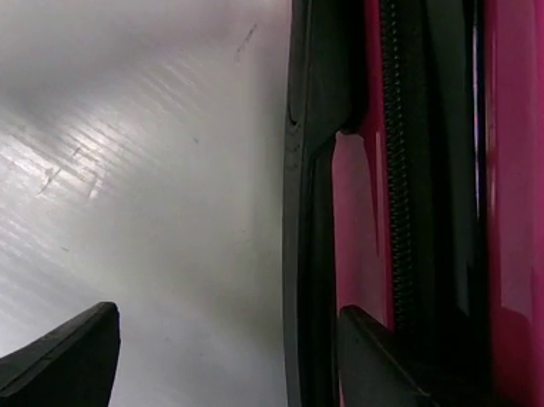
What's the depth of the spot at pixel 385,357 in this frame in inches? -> 4.0
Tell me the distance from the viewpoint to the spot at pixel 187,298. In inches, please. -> 8.8
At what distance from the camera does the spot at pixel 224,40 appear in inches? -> 8.9
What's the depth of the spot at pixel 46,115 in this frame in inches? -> 8.2
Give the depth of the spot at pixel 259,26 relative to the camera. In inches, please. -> 9.1
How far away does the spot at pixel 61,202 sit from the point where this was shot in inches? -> 8.3
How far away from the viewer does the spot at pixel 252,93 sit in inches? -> 9.1
